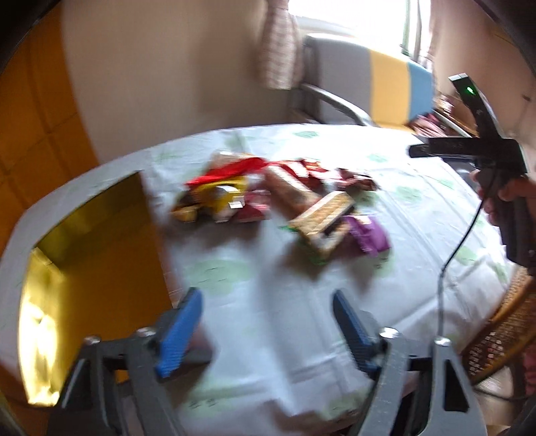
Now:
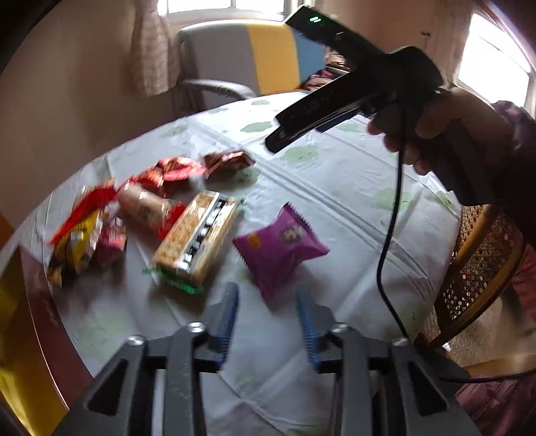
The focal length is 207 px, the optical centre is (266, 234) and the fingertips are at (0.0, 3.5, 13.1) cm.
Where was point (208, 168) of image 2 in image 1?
[344, 180]
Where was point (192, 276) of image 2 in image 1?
[320, 251]
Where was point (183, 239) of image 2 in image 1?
[319, 223]
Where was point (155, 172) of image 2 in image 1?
[297, 165]
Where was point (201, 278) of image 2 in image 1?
[326, 256]
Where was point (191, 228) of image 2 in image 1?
[327, 217]
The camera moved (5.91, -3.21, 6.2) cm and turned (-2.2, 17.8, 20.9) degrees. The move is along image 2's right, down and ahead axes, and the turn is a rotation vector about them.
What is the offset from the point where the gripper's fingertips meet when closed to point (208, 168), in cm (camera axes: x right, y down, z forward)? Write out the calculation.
Match in image 1: (344, 180)
Lens distortion: too large to triangulate
Estimated depth ≈ 24.6 cm
Right of the camera ≈ -7.3 cm
Down from the camera ≈ -8.3 cm
Offset = (right, down, depth) - fingertips = (-7.3, -8.3, 24.6) - (0.0, 3.5, 13.1) = (-7.3, -11.8, 11.5) cm
Between the fingers? no
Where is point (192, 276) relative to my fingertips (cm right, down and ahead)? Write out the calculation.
Match in image 1: (320, 251)
Lens distortion: too large to triangulate
Estimated depth ≈ 15.5 cm
Right of the camera ≈ -5.9 cm
Down from the camera ≈ 3.4 cm
Offset = (right, down, depth) - fingertips = (-5.9, 3.4, 15.5) - (0.0, 3.5, 13.1) = (-5.9, -0.1, 2.4) cm
Between the fingers? no
